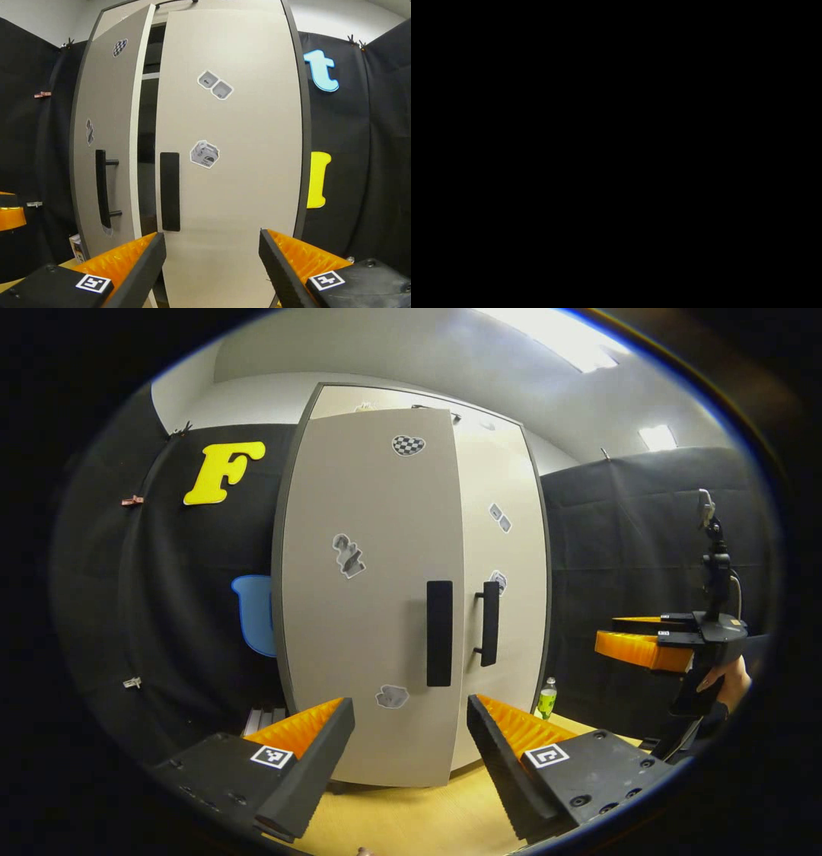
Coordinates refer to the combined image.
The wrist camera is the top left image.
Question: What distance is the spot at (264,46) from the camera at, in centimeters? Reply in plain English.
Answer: The estimated depth of the spot at (264,46) from the camera is 32.7 cm.

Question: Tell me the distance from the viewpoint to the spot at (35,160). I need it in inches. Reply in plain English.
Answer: The distance between the lens and the spot at (35,160) is 24.8 in.

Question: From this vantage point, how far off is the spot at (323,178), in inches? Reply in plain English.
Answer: The depth of the spot at (323,178) is 37.1 in.

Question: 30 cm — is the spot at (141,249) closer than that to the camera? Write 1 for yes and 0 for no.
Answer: 1

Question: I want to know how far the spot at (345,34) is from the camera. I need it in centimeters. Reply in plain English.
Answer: The estimated depth of the spot at (345,34) from the camera is 87.0 cm.

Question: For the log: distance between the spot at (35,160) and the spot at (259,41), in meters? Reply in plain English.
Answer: Between the spot at (35,160) and the spot at (259,41), the distance is 0.929 m.

